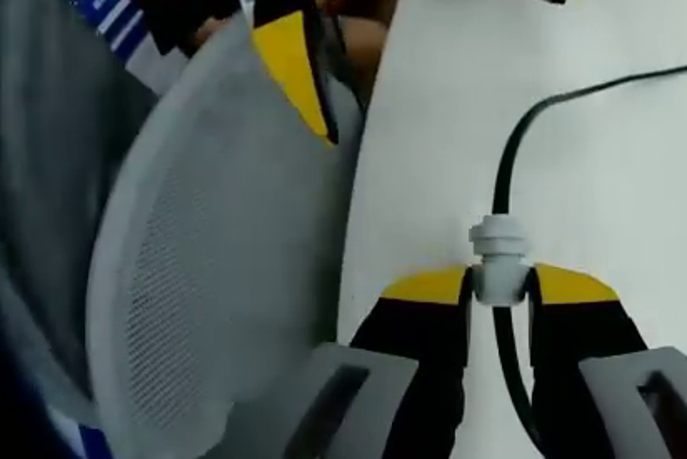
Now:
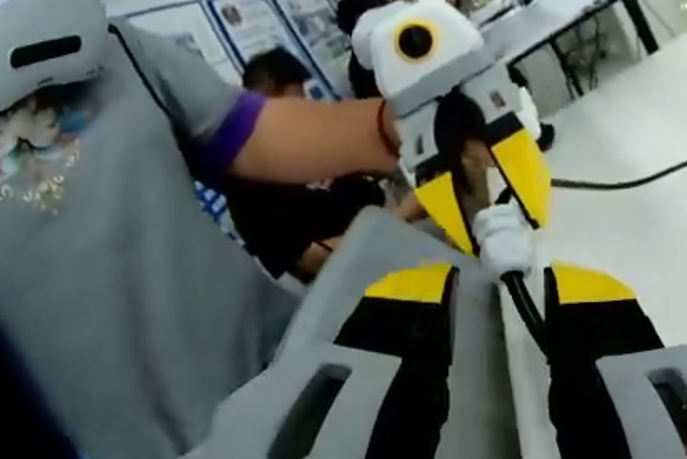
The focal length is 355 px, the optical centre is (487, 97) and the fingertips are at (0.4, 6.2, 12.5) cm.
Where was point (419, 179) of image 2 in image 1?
[258, 13]
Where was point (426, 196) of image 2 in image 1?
[264, 38]
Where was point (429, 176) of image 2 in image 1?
[273, 12]
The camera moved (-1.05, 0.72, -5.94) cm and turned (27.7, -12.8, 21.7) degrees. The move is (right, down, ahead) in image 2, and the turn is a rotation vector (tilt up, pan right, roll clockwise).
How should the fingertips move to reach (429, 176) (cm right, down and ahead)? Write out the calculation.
Same point in image 1: (273, 12)
Lens distortion: too large to triangulate
Depth ≈ 20.3 cm
Right of the camera = (x − centre x) × depth / focal length = (429 − 487) × 20.3 / 355 = -3.3 cm
Down from the camera = (y − centre y) × depth / focal length = (176 − 97) × 20.3 / 355 = 4.5 cm
From the fingertips = (right, down, depth) − fingertips = (-3.3, 4.5, 20.3) − (0.4, 6.2, 12.5) = (-3.7, -1.7, 7.8) cm
Between the fingers? no
